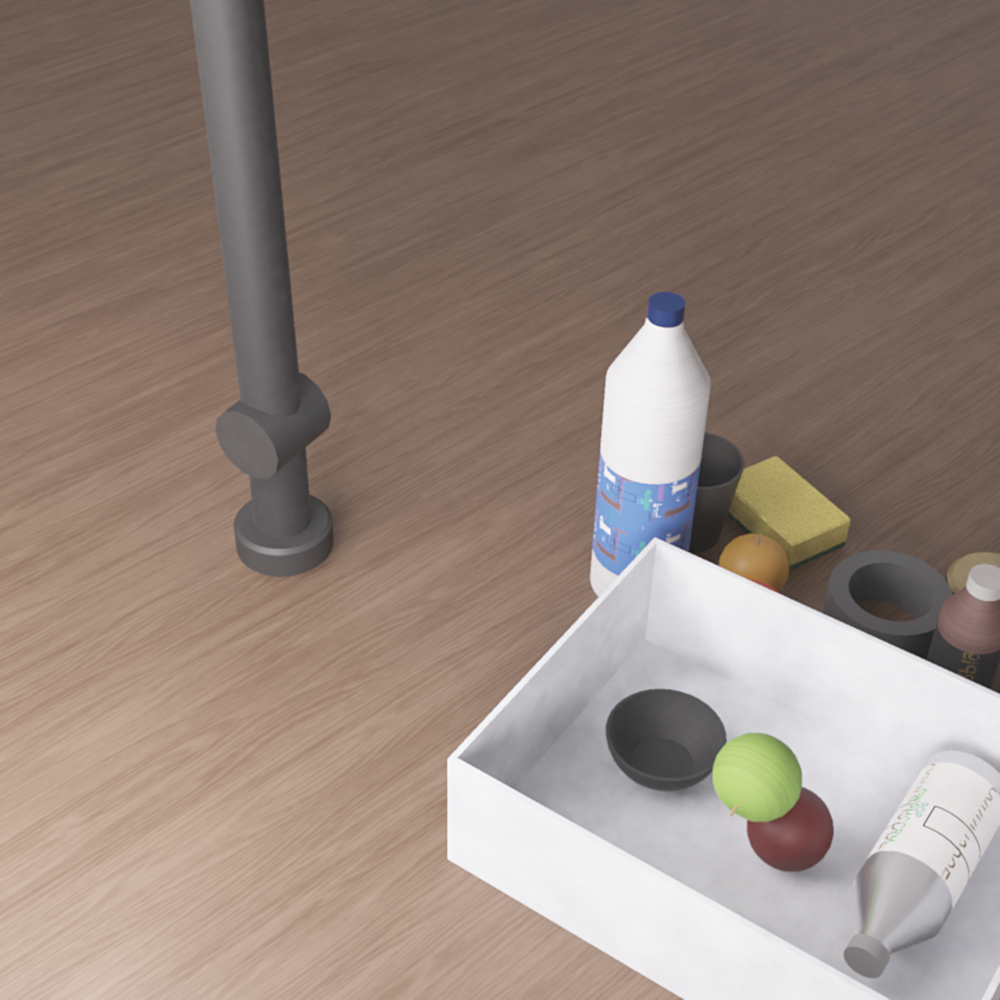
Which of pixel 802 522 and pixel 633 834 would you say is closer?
pixel 633 834

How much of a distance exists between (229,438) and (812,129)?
3.731 ft

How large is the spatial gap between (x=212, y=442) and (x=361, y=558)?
0.240 meters

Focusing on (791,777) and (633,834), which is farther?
(633,834)

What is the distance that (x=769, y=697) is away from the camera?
1347 mm

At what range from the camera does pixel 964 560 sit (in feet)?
4.731

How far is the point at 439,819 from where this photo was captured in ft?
4.090

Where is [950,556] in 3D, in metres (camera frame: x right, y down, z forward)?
(0.434, 0.054, 1.498)

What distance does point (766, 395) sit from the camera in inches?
66.54

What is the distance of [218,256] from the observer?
1882mm

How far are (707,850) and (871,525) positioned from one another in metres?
0.444

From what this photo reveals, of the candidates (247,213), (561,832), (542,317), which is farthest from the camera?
(542,317)

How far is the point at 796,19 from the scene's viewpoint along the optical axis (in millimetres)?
2449

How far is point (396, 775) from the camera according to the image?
4.199 ft

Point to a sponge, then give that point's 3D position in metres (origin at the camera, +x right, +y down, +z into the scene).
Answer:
(788, 512), at (0.276, 0.012, 1.488)

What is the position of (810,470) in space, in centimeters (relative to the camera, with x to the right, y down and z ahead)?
(31.8, -3.0, 159.4)

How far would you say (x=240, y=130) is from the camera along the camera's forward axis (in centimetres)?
118.0

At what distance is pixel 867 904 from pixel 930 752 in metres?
0.185
